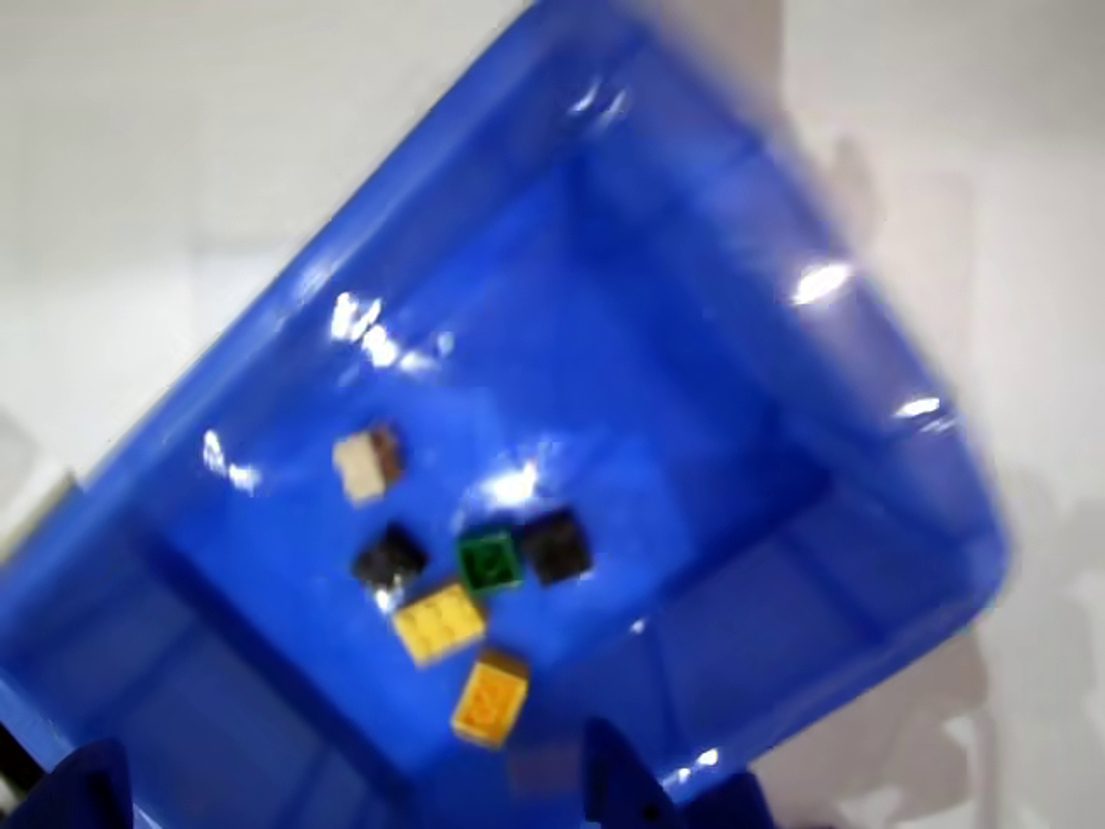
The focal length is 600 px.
Q: What's the grasp width for the dark green lego (centimeters)?
A: 1.7 cm
Q: Next, the distance between the yellow lego brick located at <435, 626> and the dark green lego located at <489, 560>. Give it in centimeters.
A: 2.6 cm
Q: How far off is the dark green lego from whoever took this picture (centimeters)?
A: 17.3 cm
Q: How broad is the yellow lego brick located at <435, 626> (centimeters)?
A: 2.5 cm
